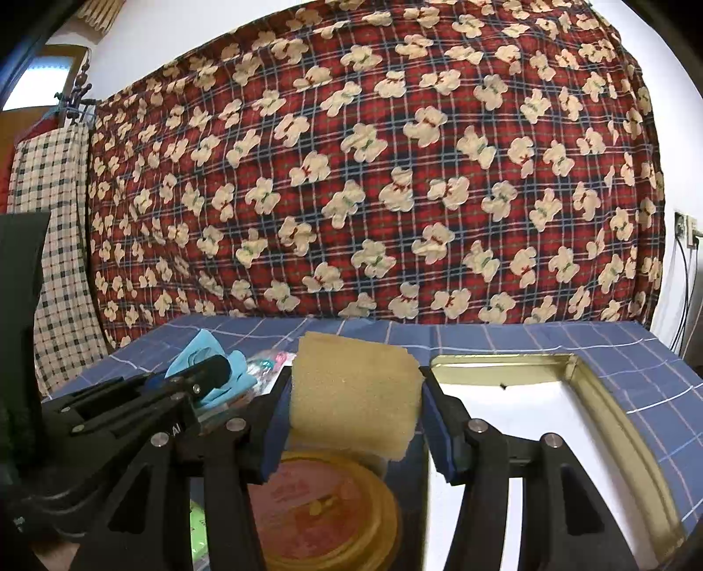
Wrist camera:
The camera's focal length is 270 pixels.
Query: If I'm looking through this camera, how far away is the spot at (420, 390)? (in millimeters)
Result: 103
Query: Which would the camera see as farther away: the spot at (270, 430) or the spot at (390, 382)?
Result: spot at (390, 382)
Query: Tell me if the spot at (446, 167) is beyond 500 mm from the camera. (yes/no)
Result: no
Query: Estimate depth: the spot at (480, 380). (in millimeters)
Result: 285
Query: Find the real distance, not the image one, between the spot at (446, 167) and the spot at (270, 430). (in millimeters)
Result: 460
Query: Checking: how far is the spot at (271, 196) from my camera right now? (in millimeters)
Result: 454
